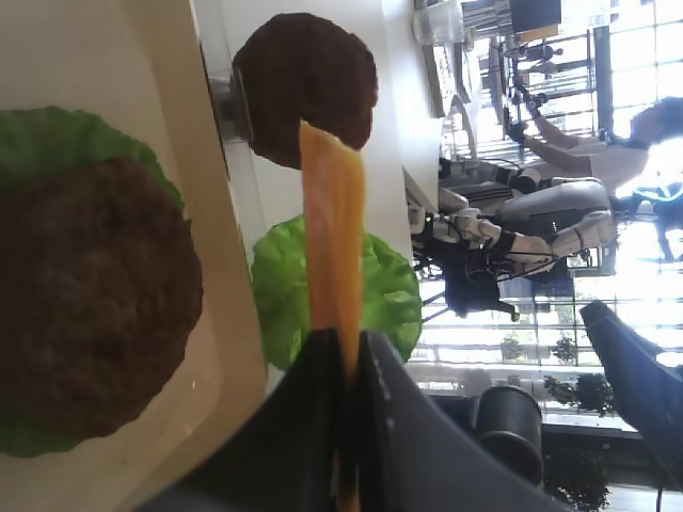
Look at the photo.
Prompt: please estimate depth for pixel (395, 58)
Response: 91.7cm.

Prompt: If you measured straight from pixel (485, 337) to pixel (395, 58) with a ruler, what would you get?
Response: 345.8cm.

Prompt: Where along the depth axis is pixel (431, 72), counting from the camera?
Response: 117.5cm.

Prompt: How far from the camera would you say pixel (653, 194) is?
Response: 139.2cm.

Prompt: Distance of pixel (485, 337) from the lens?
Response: 403.6cm.

